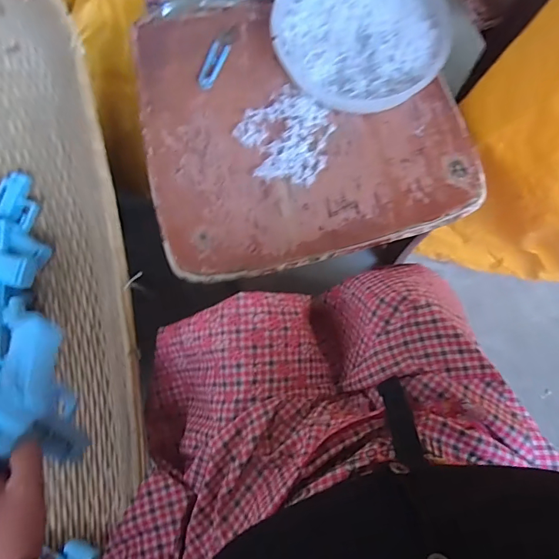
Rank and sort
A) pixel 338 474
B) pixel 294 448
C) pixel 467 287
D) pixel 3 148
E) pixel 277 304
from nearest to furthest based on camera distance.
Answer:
pixel 338 474
pixel 294 448
pixel 277 304
pixel 3 148
pixel 467 287

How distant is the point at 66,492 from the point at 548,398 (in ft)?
3.013

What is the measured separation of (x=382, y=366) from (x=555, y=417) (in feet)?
2.176

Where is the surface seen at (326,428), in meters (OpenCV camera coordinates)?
(0.046, 0.146, 0.399)

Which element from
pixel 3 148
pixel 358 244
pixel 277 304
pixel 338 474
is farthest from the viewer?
pixel 3 148

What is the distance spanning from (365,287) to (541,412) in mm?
645

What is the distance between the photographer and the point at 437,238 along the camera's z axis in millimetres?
845

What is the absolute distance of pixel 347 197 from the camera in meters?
0.544

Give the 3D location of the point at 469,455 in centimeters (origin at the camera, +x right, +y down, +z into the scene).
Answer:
(18.4, 17.1, 38.9)

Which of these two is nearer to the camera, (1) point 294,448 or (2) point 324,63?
(1) point 294,448

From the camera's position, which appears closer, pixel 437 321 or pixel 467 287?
pixel 437 321

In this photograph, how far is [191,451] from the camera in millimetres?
438

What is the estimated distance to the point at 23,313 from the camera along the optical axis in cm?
62.5

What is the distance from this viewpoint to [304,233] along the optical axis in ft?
1.756

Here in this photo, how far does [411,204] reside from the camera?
54.1 cm

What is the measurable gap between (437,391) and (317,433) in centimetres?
12.8

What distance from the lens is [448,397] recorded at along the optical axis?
1.335ft

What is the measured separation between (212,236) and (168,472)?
27.9cm

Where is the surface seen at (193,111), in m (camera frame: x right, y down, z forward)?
(-0.111, -0.217, 0.572)

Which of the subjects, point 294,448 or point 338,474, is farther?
point 294,448

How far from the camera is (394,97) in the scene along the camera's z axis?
55.9 cm

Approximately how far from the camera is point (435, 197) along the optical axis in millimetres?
544

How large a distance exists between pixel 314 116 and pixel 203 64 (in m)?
0.163
